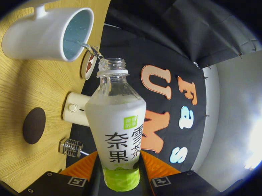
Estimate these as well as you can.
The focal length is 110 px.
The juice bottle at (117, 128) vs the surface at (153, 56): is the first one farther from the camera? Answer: no
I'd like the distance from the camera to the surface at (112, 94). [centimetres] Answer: about 8.6 centimetres
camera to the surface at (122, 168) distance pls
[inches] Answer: about 3.7 inches
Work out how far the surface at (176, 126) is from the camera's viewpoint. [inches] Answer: about 30.7 inches
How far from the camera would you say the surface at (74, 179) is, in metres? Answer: about 0.053 metres
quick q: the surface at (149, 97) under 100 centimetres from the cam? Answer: yes
